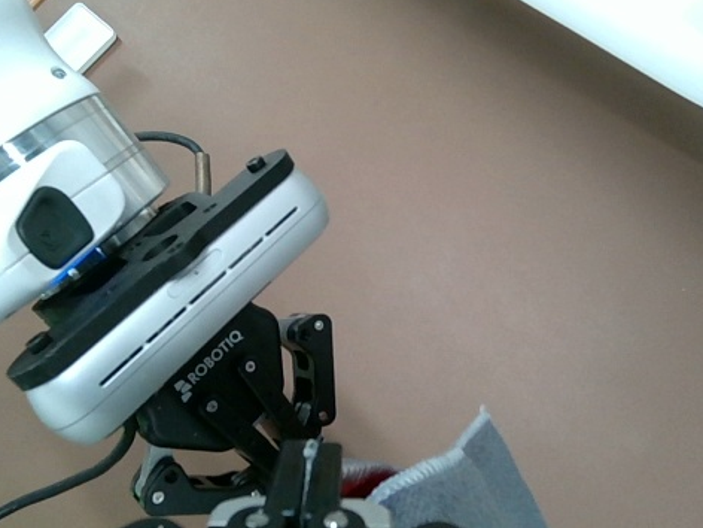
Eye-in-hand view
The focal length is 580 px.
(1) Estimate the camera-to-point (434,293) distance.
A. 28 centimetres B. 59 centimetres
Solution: B
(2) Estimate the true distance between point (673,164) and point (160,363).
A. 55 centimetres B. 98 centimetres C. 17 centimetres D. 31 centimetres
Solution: A
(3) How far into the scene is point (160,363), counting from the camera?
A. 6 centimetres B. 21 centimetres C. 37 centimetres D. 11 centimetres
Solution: B
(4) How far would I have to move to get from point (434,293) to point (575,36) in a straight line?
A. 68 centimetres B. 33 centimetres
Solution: B
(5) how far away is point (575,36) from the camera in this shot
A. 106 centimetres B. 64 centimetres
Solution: B
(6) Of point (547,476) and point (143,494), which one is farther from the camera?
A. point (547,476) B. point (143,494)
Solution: A
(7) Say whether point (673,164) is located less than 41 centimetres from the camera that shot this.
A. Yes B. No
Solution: B
